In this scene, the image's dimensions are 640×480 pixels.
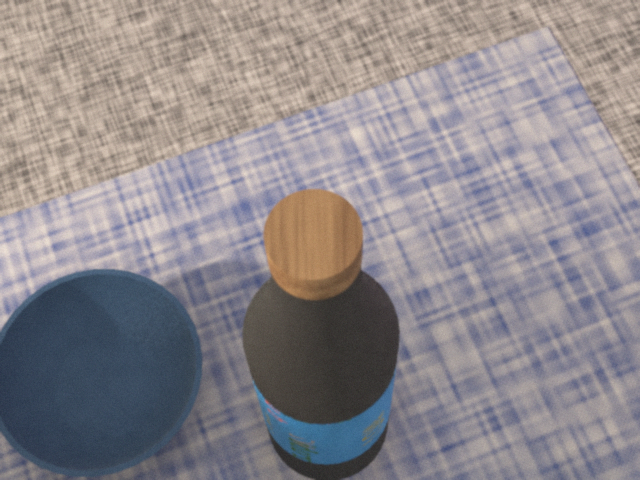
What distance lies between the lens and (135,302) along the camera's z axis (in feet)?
1.77

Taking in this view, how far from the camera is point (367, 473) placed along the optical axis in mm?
521

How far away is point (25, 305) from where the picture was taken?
52.4 cm

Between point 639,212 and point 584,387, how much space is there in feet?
0.34

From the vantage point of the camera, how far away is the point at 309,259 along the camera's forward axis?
12.48 inches

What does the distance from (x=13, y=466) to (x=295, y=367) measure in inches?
8.56

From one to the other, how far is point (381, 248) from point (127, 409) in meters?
0.16

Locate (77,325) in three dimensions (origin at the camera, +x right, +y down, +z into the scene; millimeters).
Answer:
(-124, 44, 545)

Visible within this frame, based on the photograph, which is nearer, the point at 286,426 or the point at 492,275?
the point at 286,426

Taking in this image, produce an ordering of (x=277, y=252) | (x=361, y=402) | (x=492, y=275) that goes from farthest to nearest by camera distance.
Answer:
(x=492, y=275) → (x=361, y=402) → (x=277, y=252)

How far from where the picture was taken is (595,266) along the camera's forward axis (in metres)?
0.56

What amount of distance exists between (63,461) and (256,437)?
0.09 metres

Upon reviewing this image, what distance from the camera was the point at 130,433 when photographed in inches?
20.75

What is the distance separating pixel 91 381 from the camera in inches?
21.22

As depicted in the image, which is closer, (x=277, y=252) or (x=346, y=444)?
(x=277, y=252)

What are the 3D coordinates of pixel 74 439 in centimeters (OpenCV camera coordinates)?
(-12.1, 9.8, 52.4)

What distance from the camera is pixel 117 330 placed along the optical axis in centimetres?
54.8
